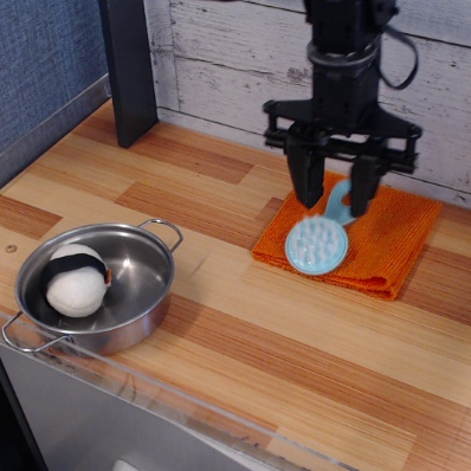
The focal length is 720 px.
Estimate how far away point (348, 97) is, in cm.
42.4
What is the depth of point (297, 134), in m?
0.463
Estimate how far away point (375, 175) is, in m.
0.448
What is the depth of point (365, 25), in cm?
40.3
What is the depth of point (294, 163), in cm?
47.1
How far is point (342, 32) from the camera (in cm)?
40.0
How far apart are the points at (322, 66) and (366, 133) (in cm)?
5.1
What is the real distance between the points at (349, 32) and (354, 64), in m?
0.018
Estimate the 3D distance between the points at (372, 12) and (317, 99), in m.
0.063
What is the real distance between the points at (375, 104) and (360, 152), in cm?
3.4
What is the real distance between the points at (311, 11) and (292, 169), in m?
0.102
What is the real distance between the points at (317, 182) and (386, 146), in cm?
6.2
